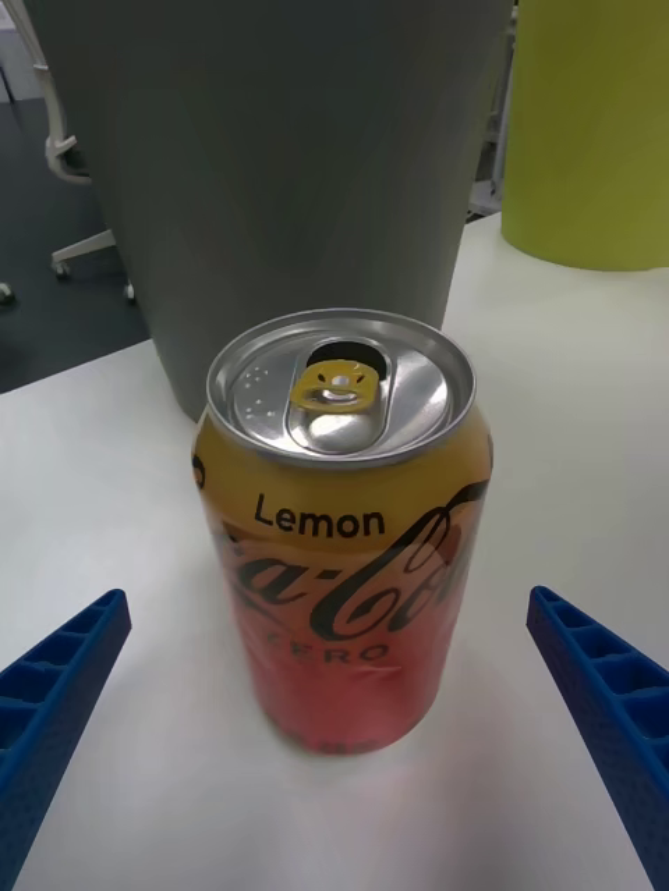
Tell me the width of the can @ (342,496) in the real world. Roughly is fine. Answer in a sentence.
To fit around the can @ (342,496), the fingers should spread 6 centimetres.
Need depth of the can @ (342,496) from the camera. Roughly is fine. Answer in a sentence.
The can @ (342,496) lies at roughly 9 centimetres from the camera.
